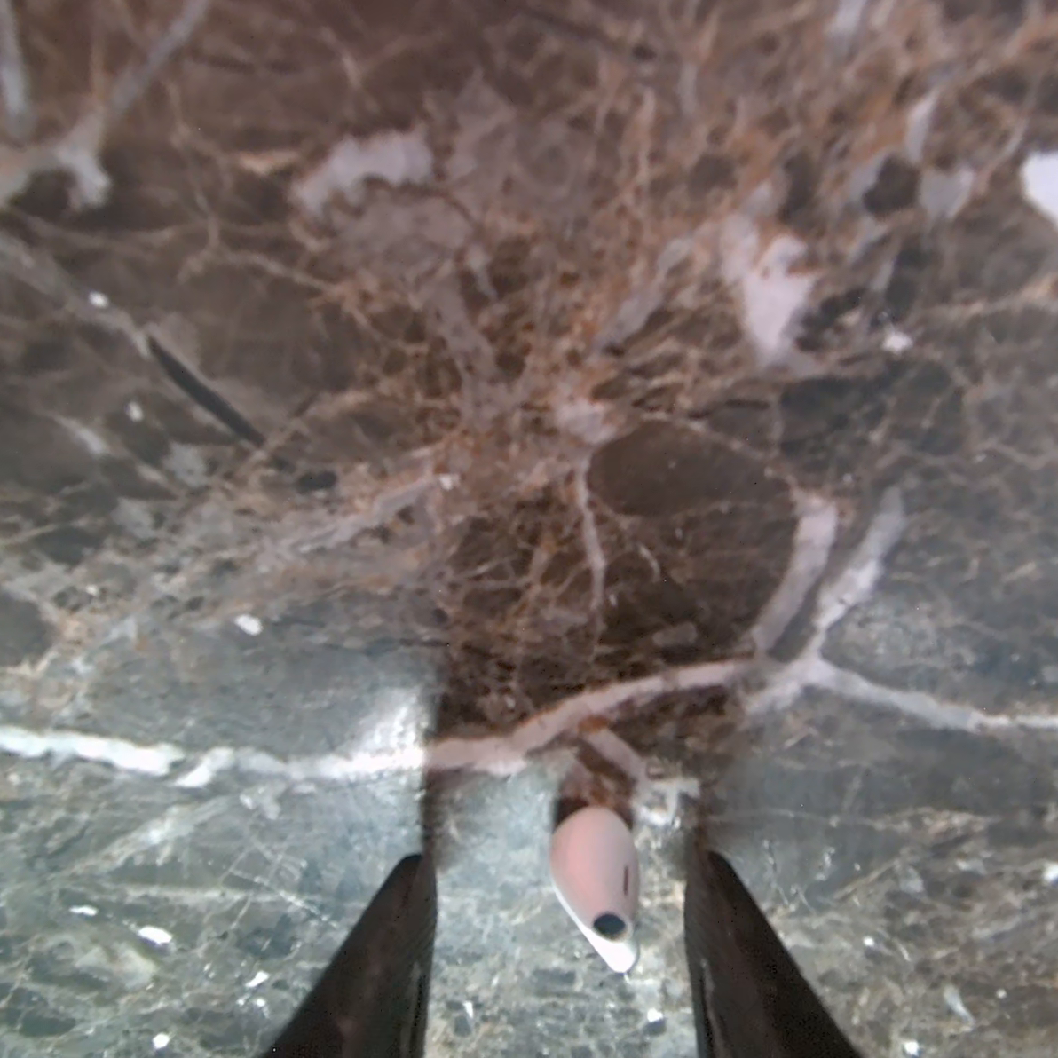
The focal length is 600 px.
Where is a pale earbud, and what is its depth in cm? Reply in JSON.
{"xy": [595, 864], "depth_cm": 8.6}
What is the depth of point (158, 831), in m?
0.100
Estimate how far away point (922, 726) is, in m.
0.089
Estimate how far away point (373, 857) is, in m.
0.101
